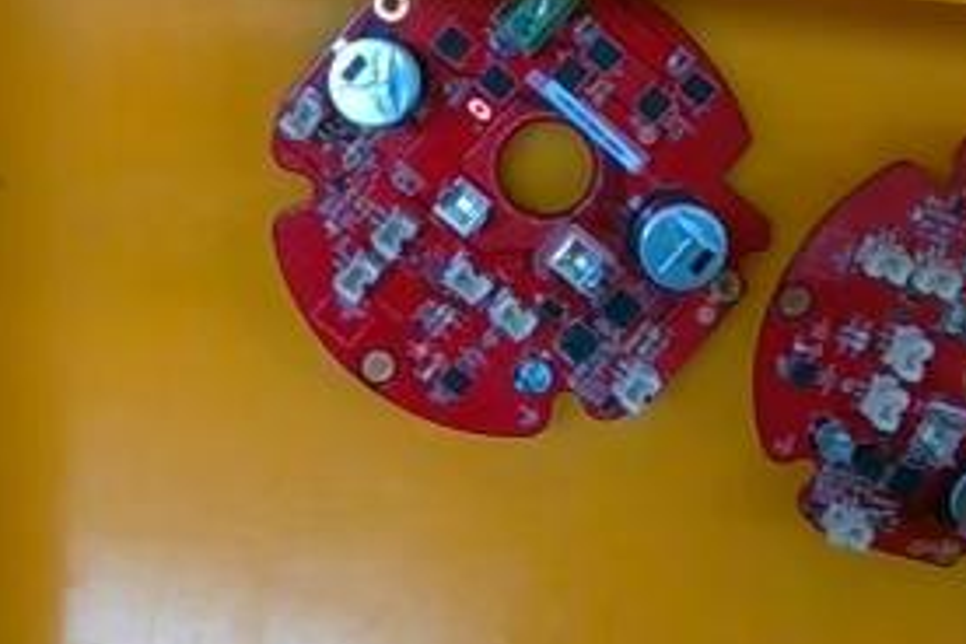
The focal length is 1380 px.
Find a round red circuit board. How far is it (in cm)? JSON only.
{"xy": [404, 246], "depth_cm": 26.1}
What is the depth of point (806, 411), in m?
0.271
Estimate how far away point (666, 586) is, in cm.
29.7
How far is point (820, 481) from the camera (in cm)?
27.6
